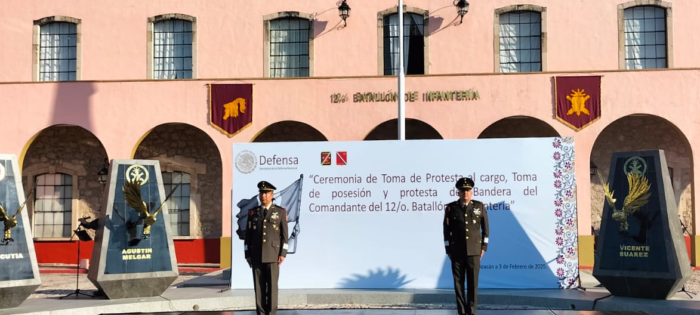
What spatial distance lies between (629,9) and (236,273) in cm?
1102

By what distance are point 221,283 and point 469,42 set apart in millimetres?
8100

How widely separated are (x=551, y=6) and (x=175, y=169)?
10005 millimetres

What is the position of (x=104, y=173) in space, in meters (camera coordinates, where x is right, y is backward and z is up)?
(-5.55, -16.62, -0.37)

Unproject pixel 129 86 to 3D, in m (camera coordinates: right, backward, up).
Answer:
(-5.12, -17.13, 1.66)

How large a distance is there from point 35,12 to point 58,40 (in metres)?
0.88

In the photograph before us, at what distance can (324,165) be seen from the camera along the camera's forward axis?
1171 centimetres

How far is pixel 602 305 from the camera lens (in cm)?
954

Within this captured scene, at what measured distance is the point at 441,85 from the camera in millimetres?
16361

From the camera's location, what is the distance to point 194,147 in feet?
60.9

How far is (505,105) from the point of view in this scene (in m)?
16.2

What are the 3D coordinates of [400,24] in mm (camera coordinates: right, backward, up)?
(1043, -14933, 2731)

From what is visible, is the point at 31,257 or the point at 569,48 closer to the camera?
the point at 31,257

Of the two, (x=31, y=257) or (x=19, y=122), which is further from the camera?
(x=19, y=122)

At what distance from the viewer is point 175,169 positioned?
18531mm

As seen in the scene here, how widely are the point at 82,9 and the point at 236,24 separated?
149 inches

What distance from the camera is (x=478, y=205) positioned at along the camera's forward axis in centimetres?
755

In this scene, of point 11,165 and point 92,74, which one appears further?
point 92,74

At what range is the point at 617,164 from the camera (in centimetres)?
1056

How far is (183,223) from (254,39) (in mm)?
5006

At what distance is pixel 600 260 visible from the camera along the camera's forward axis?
1036 centimetres
